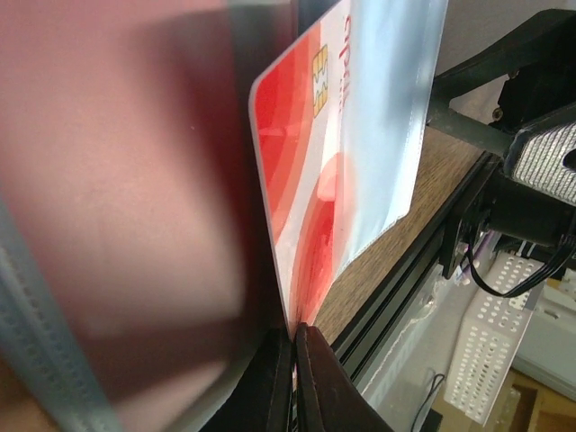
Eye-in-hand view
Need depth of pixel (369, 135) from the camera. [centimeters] 10.8 cm.
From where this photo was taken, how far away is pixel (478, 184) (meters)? 0.288 m.
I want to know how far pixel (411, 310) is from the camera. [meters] 0.253 m.
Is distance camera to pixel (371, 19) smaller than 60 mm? No.
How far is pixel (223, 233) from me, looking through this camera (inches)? 3.0 in.
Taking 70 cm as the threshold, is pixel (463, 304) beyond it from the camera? No.
